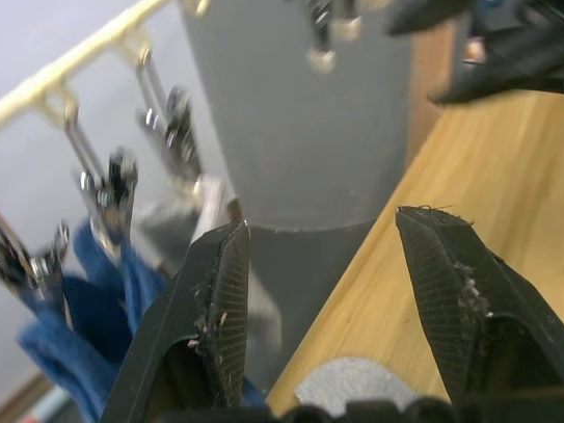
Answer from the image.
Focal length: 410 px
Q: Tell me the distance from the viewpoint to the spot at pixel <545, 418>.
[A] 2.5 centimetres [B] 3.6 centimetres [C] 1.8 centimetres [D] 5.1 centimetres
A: D
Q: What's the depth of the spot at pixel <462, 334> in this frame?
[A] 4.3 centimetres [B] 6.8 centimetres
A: B
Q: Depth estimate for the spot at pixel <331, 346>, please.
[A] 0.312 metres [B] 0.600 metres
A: A
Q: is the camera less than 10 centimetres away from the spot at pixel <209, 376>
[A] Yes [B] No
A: A
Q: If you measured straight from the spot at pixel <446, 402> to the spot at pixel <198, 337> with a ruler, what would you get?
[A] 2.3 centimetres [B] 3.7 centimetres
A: B
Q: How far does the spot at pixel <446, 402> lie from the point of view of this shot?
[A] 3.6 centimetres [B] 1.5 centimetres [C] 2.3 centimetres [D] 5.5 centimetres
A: D
